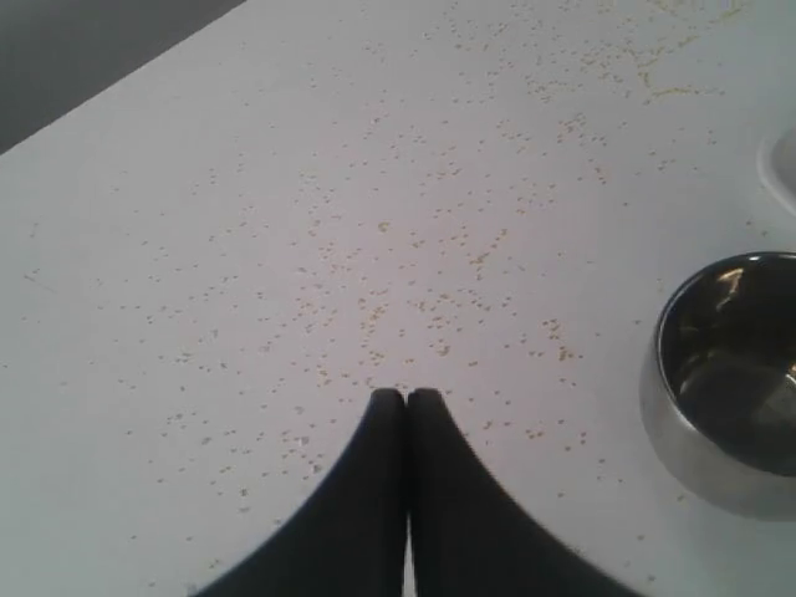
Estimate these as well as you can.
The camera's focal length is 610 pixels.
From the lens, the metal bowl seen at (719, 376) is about 23.9 cm away.
